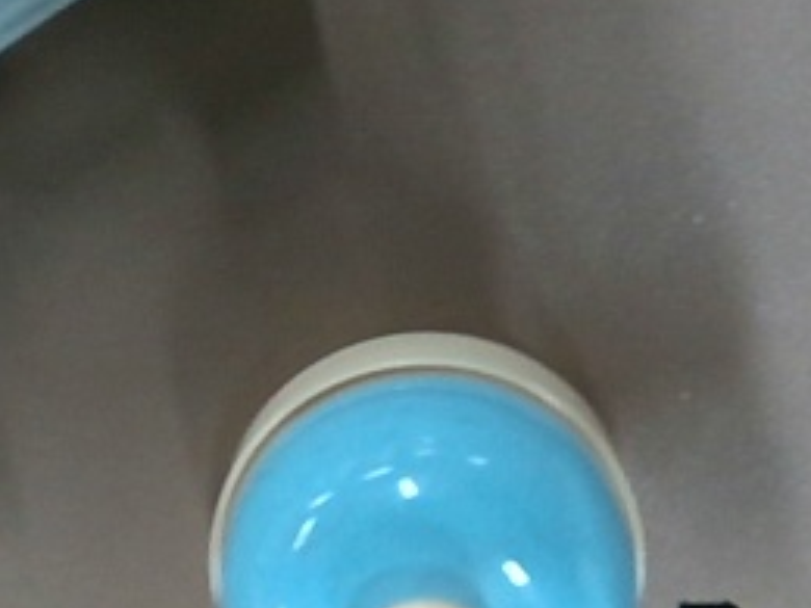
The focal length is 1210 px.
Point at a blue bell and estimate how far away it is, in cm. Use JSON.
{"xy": [425, 606], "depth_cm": 14.9}
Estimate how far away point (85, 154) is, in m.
0.181
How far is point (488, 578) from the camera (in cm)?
15.3
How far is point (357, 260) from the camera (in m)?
0.182
